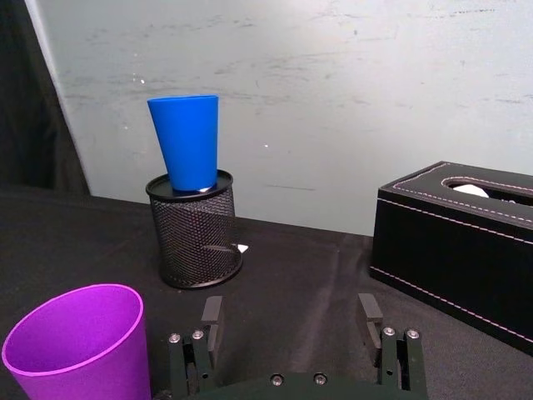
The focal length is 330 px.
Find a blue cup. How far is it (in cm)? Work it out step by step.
Position in the image: (186, 120)
Opposite edges: (182, 97), (182, 190)
Span in pixels = 190 - 97 = 93 px
Real span: about 8.5 cm
Depth = focal length * real span / span in pixels = 330 * 8.5 / 93 = 30.2 cm
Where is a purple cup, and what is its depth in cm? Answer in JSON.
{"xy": [78, 347], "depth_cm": 19.0}
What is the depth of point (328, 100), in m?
0.63
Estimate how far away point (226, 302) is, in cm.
30.3
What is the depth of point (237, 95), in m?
0.70
